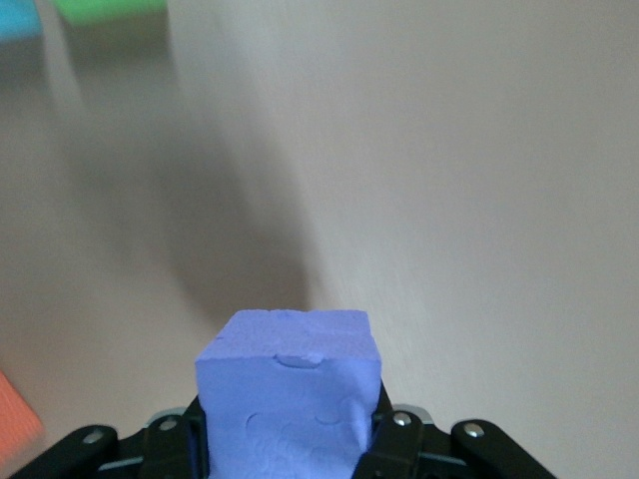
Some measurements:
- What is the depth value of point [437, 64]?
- Around 25.2 cm.
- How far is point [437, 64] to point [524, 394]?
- Around 23.4 cm.
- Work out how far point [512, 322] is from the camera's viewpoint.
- Around 26.5 cm.
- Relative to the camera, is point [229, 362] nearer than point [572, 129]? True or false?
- True.
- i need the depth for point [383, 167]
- Around 25.2 cm.
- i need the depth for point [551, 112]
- Around 26.0 cm.
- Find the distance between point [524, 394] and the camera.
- Around 26.8 cm.
